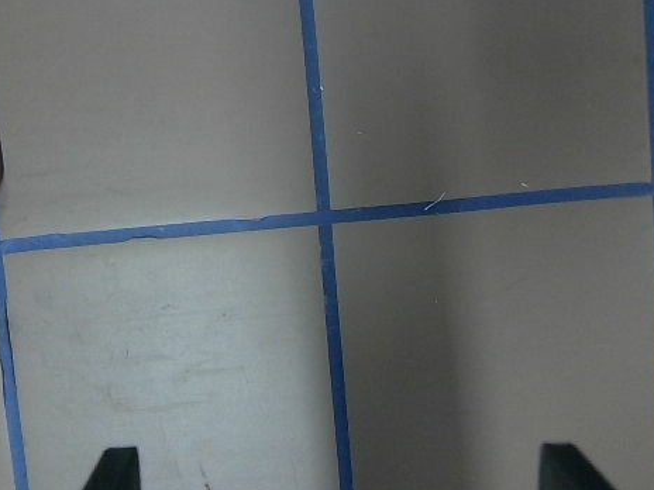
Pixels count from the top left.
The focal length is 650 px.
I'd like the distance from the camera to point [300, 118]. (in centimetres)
46.8 cm, roughly.
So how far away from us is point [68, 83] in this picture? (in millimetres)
Its depth is about 455 mm.
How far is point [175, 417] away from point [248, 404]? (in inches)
They're about 2.2 in apart.
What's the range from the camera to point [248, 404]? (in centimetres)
Roughly 48.6 cm.
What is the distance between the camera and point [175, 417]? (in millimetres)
It's roughly 483 mm from the lens.
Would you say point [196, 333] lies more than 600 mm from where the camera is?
no
